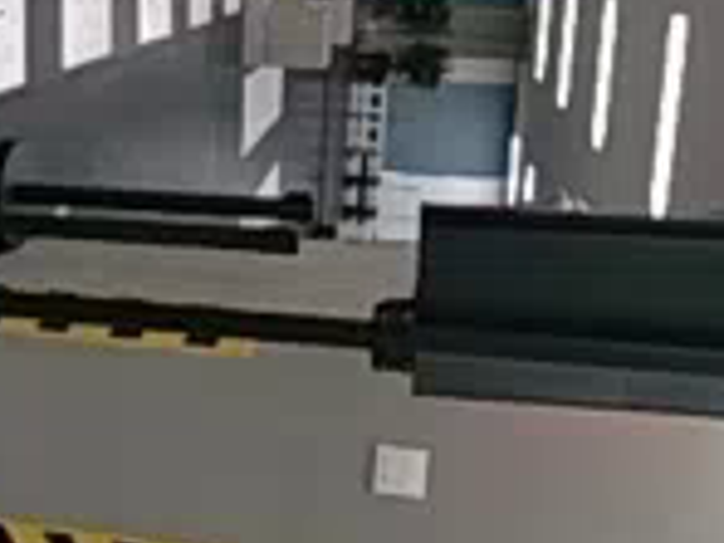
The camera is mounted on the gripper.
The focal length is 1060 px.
Report the point-to-point distance between point (x=711, y=149) and point (x=687, y=183). Report lengths in m. Digits only.
=> 0.37
What's the camera's distance to point (x=687, y=183) in m? Digits only.
=> 6.05
Distance of point (x=711, y=149) from camera < 3 m? (yes/no)
=> no
